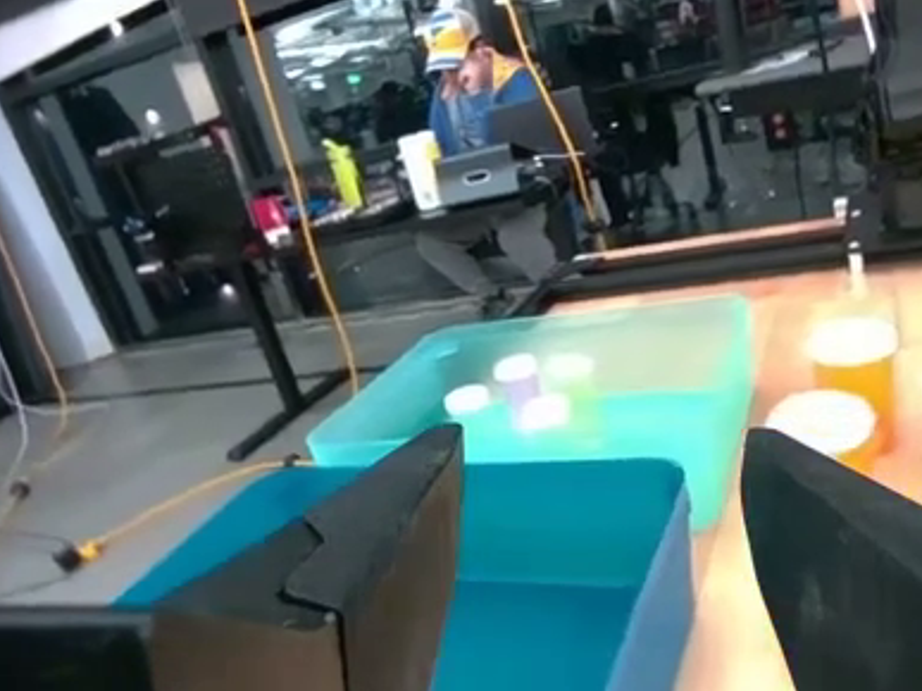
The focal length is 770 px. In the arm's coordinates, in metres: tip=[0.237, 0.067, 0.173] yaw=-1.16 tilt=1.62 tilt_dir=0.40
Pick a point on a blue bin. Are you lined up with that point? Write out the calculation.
Blue bin: at (570, 613)
Spot straight below the gripper: below the picture
Gap right in the picture ≈ -0.041 m
Gap up in the picture ≈ 0.225 m
Picture right, in the arm's axes = (cos(yaw), sin(yaw)) = (cos(-1.16), sin(-1.16)) = (0.399, -0.917)
Picture up, in the arm's axes = (-sin(yaw), cos(yaw)) = (0.917, 0.399)
Move = gap right × picture right + gap up × picture up = -0.041 × (0.399, -0.917) + 0.225 × (0.917, 0.399) = (0.190, 0.127) m
Target = tip + move = (0.237, 0.067) + (0.190, 0.127) = (0.427, 0.194) m
Distance to move = √(0.190² + 0.127²) = 0.229 m
Lined up (within 0.02 m)? 0.229 ≥ 0.02, so no
